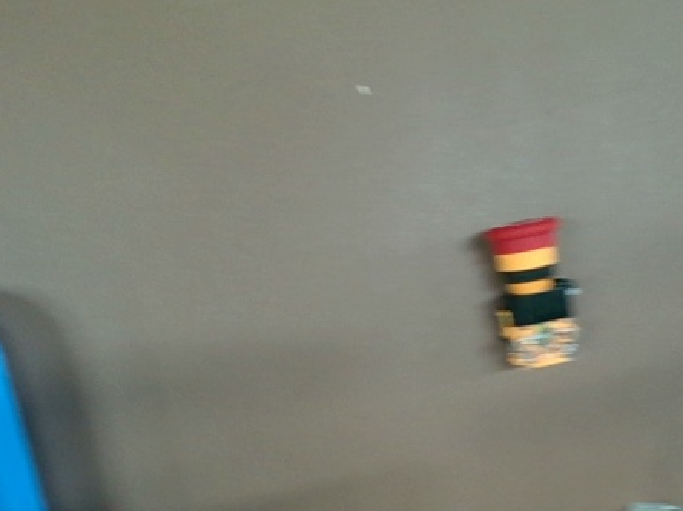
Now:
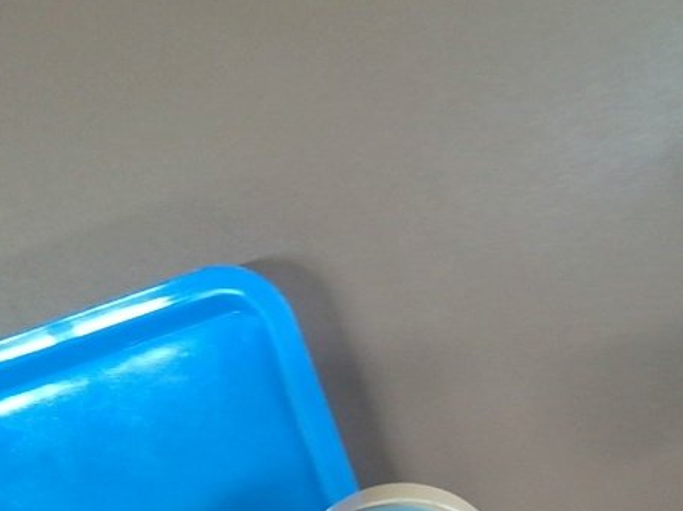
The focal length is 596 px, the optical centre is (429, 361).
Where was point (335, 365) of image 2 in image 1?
[58, 411]
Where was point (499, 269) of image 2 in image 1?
[246, 336]
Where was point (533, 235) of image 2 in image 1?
[284, 308]
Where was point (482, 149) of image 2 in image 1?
[242, 217]
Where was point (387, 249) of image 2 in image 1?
[130, 299]
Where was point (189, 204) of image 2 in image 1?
out of view
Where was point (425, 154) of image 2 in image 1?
[183, 211]
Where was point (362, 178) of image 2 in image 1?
[112, 224]
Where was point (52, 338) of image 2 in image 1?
out of view
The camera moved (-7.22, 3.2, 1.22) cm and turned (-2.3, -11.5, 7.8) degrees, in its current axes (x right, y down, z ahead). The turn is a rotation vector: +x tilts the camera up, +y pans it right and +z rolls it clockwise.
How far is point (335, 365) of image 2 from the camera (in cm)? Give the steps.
Same point in image 1: (58, 411)
Lens distortion: small
Without the rotation = (58, 411) rotated by (2.3, 11.5, -7.8) degrees = (215, 421)
Parallax in x = 215 − 335 = -120 px
Pixels from centre = 215 − 429 = -214 px
Depth = (focal length × move right − pixels from centre × move ahead) / parallax = (596 × (-7.22) − (-214) × 1.22) / (-120) = (-4303.12 − (-261.08)) / (-120) = -4042.04 / (-120) = 33.7 cm
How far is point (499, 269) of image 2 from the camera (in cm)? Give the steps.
Same point in image 1: (246, 336)
Lens distortion: small
Without the rotation = (246, 336) rotated by (2.3, 11.5, -7.8) degrees = (367, 330)
Parallax in x = 367 − 499 = -132 px
Pixels from centre = 367 − 429 = -62 px
Depth = (focal length × move right − pixels from centre × move ahead) / parallax = (596 × (-7.22) − (-62) × 1.22) / (-132) = (-4303.12 − (-75.64)) / (-132) = -4227.48 / (-132) = 32.0 cm
